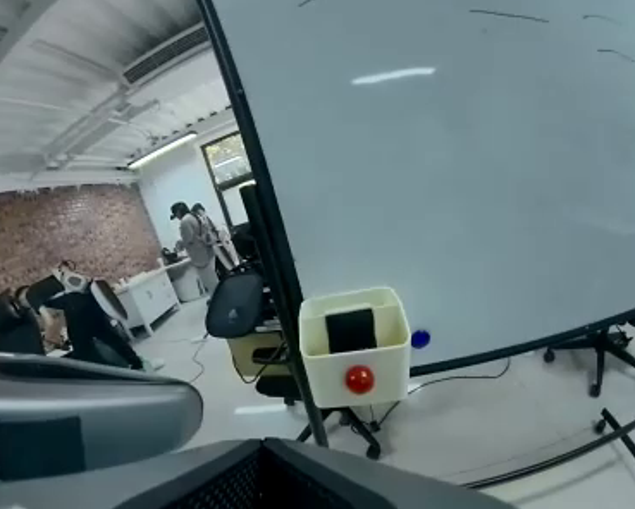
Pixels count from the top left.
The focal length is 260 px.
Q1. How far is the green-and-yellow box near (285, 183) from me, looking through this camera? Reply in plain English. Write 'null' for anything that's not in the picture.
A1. null

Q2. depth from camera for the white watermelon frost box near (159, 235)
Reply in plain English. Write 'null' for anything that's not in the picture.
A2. null

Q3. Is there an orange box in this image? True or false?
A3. false

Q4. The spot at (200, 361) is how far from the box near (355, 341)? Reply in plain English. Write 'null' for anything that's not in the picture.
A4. The 3D distance between the box near (355, 341) and the spot at (200, 361) comes to 2.24m.

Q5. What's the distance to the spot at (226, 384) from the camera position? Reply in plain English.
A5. Relative to the camera, the spot at (226, 384) sits at a depth of 1.70m.

